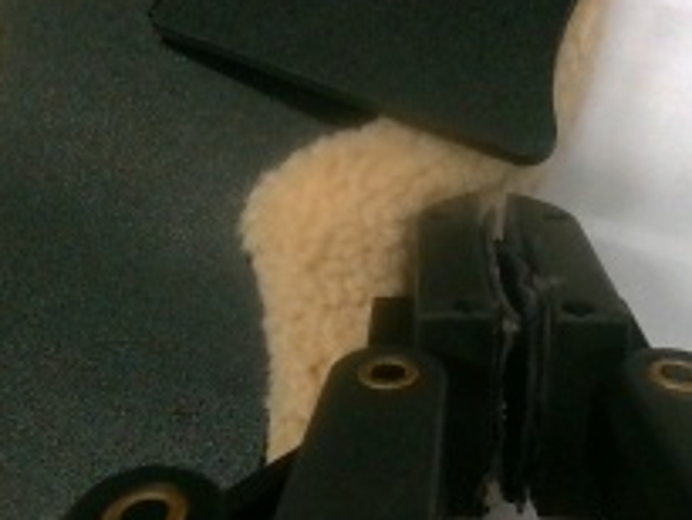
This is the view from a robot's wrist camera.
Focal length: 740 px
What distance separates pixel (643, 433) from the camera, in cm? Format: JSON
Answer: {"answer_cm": 6.3}
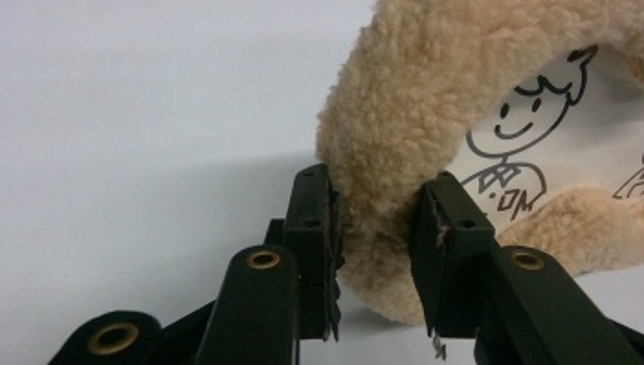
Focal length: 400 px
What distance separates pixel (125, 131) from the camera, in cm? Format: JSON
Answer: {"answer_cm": 19.8}
